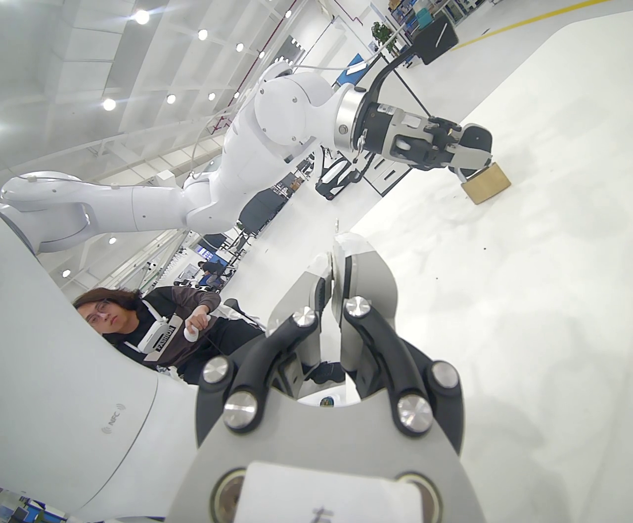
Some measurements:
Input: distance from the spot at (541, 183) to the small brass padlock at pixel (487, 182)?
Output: They're about 5.3 cm apart.
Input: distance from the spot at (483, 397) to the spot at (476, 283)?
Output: They're about 10.7 cm apart.
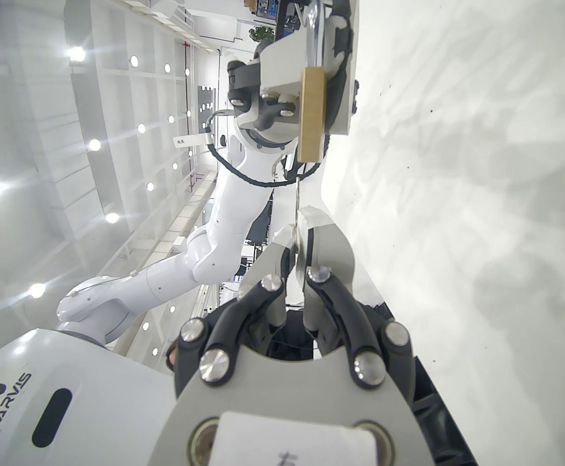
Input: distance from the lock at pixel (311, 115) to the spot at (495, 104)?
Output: They're about 16.5 cm apart.
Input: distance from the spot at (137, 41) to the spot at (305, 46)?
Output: They're about 570.6 cm apart.
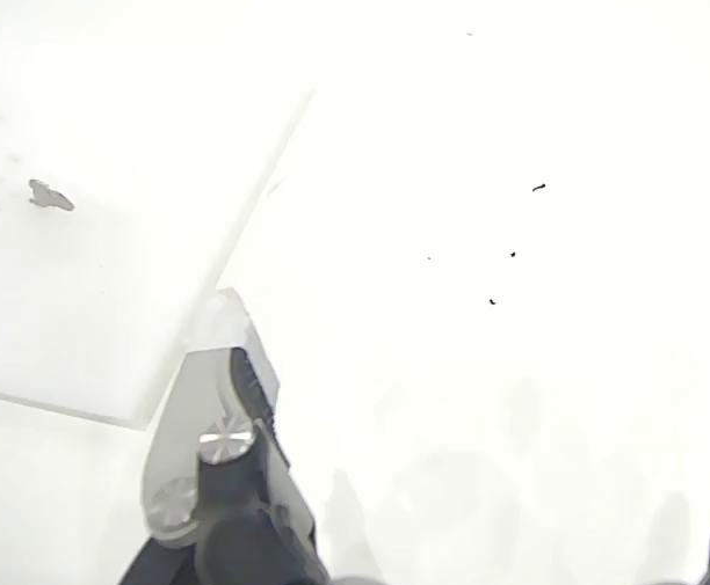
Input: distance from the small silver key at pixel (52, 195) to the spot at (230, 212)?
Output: They're about 8.1 cm apart.
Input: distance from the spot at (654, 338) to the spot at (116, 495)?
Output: They're about 21.4 cm apart.
